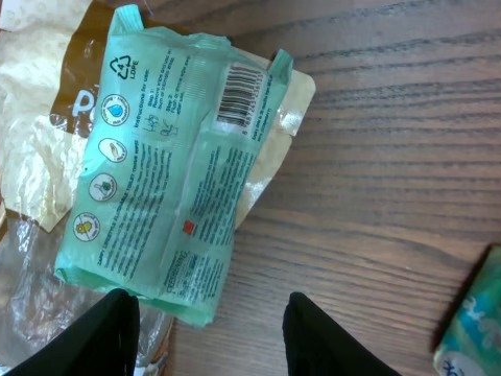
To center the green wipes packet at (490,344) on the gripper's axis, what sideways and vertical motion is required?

Right by 12.4 cm, down by 5.2 cm

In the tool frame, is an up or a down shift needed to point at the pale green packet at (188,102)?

Up

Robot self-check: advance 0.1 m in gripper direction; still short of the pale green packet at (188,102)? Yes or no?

No

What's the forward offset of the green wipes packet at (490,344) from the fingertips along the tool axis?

~3.1 cm

